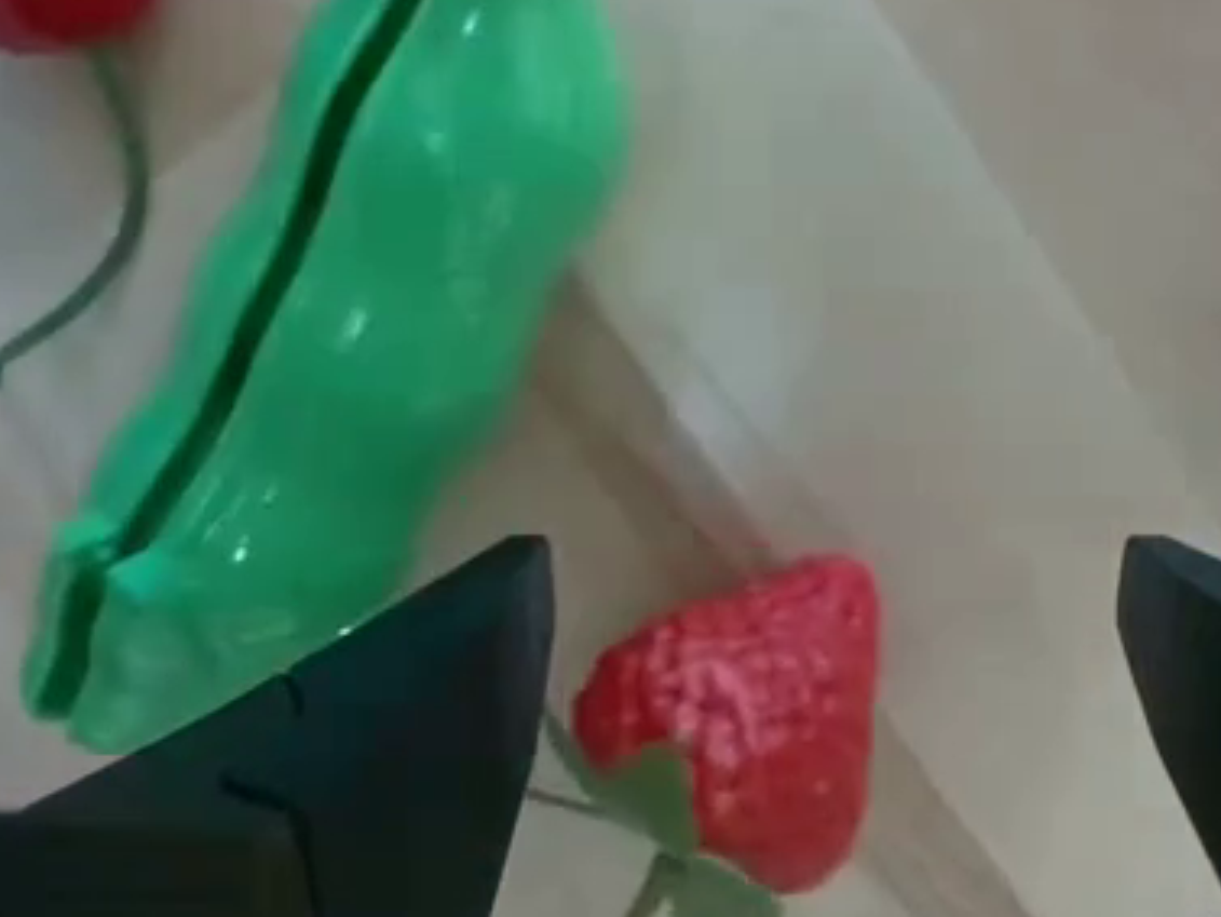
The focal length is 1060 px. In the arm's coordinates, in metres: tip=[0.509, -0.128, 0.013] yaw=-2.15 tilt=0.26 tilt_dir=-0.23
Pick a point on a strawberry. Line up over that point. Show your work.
Strawberry: at (730, 714)
Spot straight below the gripper: (869, 539)
Offset right in the image ~ -0.014 m
Offset up in the image ~ -0.014 m
Image right, in the arm's axes = (cos(yaw), sin(yaw)) = (cos(-2.15), sin(-2.15)) = (-0.547, -0.837)
Image up, in the arm's axes = (-sin(yaw), cos(yaw)) = (0.837, -0.547)
Move = offset right * image right + offset up * image up = -0.014 * (-0.547, -0.837) + (-0.014) * (0.837, -0.547) = (-0.004, 0.019) m
Target = tip + move = (0.509, -0.128) + (-0.004, 0.019) = (0.505, -0.109) m
Distance to move = sqrt((-0.004)**2 + 0.019**2) = 0.019 m
Lined up before the move (within 0.02 m)? 0.019 < 0.02, so yes
